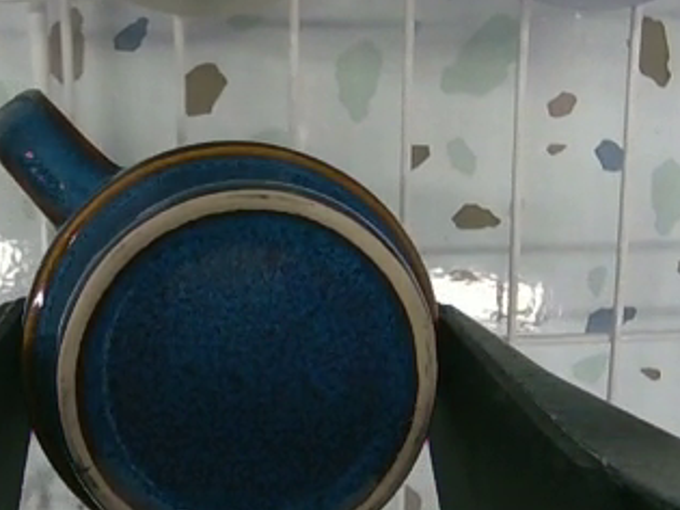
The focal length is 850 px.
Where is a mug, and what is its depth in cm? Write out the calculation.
Pixel: (229, 353)
Edges: (25, 306), (431, 399)
Apparent span = √((431 − 25)² + (399 − 306)²) = 417 px
Real span ≈ 5.7 cm
Depth = focal length × real span / apparent span = 850 × 5.7 / 417 = 11.6 cm
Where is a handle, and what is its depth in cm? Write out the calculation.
Pixel: (37, 145)
Edges: (15, 181), (73, 126)
Apparent span = √((73 − 15)² + (181 − 126)²) = 80 px
Real span ≈ 1.4 cm
Depth = focal length × real span / apparent span = 850 × 1.4 / 80 = 14.9 cm
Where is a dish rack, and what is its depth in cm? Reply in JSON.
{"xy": [661, 191], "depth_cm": 24.4}
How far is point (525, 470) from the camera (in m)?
0.087
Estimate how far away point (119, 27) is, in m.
0.237
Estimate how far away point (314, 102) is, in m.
0.240
